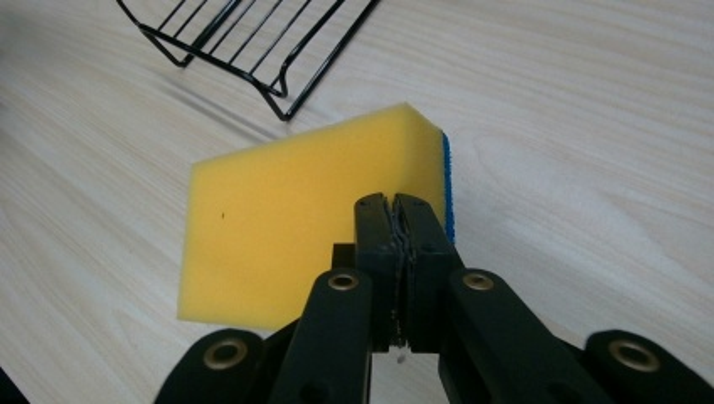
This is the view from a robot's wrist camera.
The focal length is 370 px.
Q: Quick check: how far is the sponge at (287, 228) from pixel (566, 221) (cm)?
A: ~13.5 centimeters
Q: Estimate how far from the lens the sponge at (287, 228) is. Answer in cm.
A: ~14.9 centimeters
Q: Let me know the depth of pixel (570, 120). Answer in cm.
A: ~19.7 centimeters
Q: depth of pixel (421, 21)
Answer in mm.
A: ~241 millimeters
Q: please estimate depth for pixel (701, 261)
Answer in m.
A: ~0.162 meters
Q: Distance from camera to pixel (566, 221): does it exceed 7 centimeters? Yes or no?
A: yes
